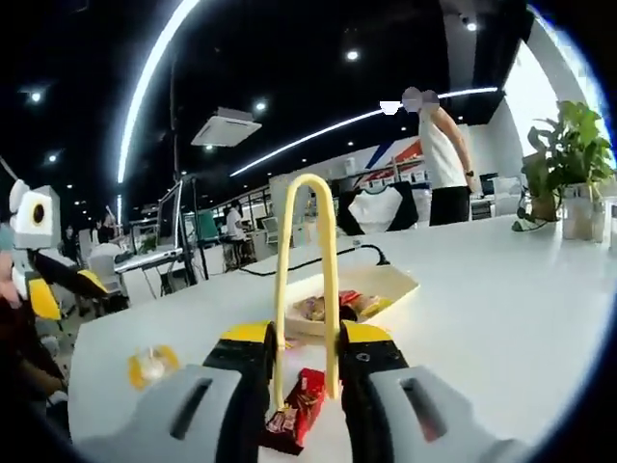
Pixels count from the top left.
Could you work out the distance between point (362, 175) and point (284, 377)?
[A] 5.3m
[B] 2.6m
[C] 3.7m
A
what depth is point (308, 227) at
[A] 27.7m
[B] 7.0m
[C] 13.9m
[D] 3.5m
D
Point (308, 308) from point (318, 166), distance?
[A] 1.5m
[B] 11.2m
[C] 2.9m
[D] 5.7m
D
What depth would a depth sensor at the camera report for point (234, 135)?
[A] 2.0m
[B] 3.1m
B
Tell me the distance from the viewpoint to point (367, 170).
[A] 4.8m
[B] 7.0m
A
